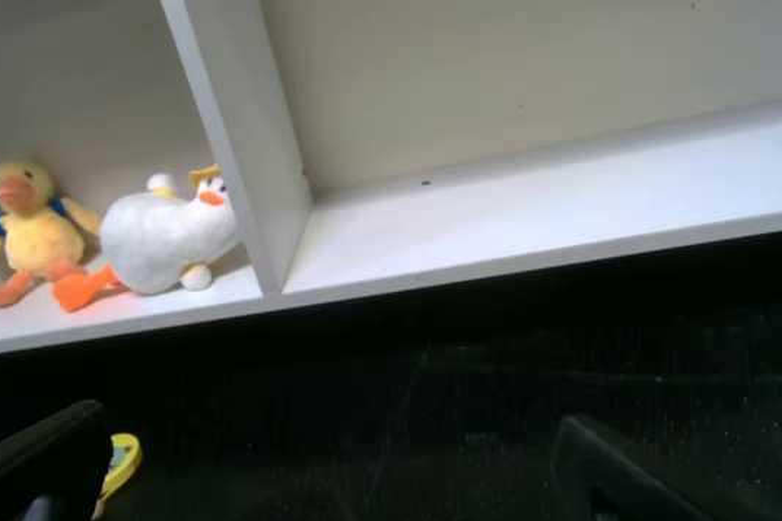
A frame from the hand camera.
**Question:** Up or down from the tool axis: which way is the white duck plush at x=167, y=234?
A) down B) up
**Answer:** A

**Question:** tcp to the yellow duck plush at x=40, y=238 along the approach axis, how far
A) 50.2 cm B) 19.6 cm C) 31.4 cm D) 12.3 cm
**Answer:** C

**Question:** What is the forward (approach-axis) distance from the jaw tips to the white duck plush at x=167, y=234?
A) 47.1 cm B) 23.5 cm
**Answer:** B

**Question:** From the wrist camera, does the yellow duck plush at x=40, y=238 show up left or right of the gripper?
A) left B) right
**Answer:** A

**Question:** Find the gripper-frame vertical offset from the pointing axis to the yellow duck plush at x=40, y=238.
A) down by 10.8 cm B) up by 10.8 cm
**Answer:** A

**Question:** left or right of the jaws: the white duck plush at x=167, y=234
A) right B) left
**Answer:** B

